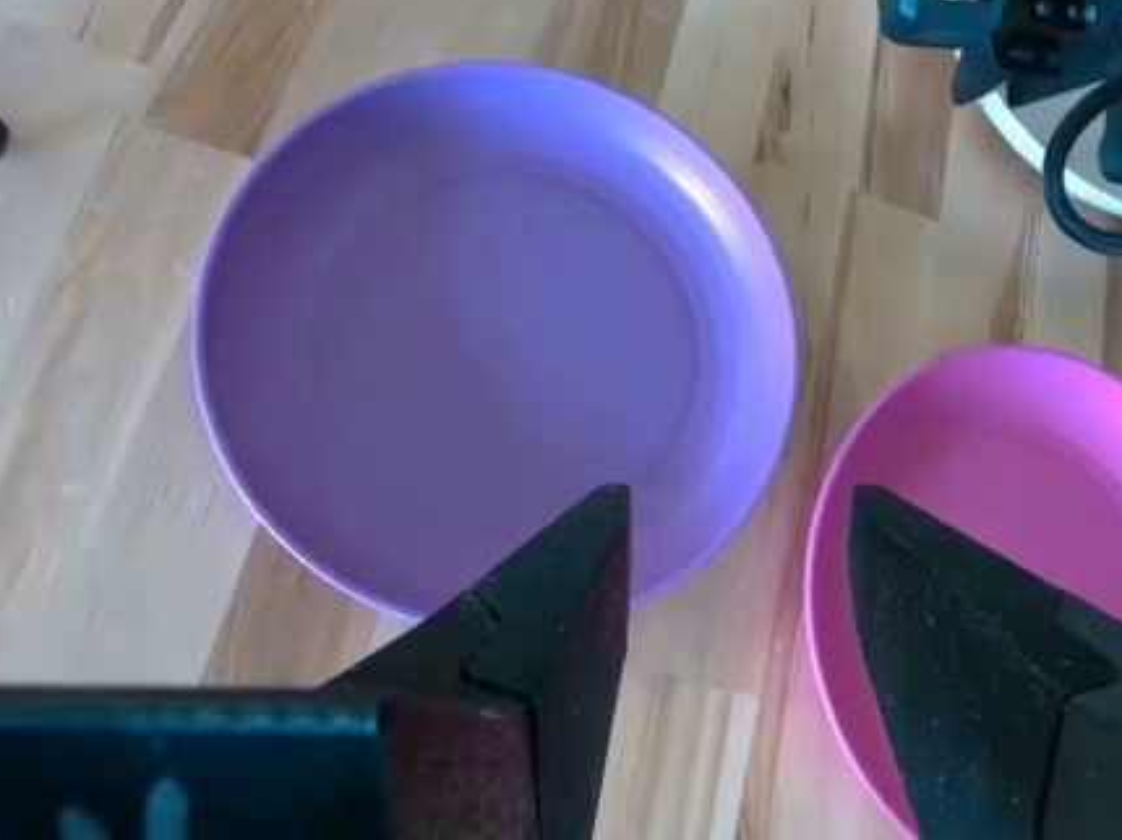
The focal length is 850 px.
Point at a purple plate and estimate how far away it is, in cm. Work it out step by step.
Position in the image: (497, 322)
Opposite edges: (197, 362), (789, 308)
Size in pixels = √((789 - 197)² + (362 - 308)²) = 594 px
Actual size ≈ 19.6 cm
Depth = focal length × actual size / size in pixels = 850 × 19.6 / 594 = 28.0 cm
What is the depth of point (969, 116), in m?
0.393
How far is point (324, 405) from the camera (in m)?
0.277
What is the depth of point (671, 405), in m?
0.314
